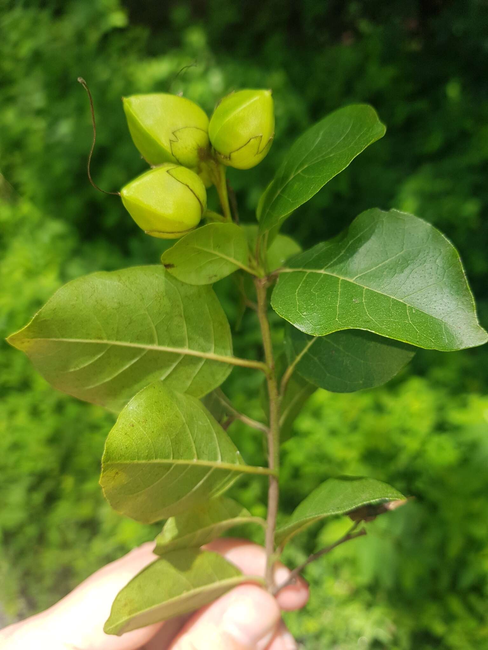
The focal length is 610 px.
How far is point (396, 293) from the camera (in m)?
0.130
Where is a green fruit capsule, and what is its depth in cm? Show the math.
Pixel: (167, 129)
Opposite edges: (123, 101), (207, 152)
Size in pixels = √((207 - 123)² + (152 - 101)²) = 98 px
Physical size ≈ 2.2 cm
Depth = focal length · physical size / size in pixels = 610 · 2.2 / 98 = 13.7 cm
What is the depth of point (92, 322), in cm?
14.2
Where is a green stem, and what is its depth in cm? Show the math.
Pixel: (273, 431)
Opposite edges: (265, 281), (273, 587)
Size in pixels = √((273 - 265)² + (587 - 281)²) = 306 px
Physical size ≈ 8.7 cm
Depth = focal length · physical size / size in pixels = 610 · 8.7 / 306 = 17.3 cm
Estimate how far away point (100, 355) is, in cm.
14.6
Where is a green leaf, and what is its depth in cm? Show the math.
Pixel: (129, 336)
Opposite edges: (8, 340), (228, 332)
Size in pixels = √((228 - 8)² + (340 - 332)²) = 220 px
Physical size ≈ 5.3 cm
Depth = focal length · physical size / size in pixels = 610 · 5.3 / 220 = 14.7 cm
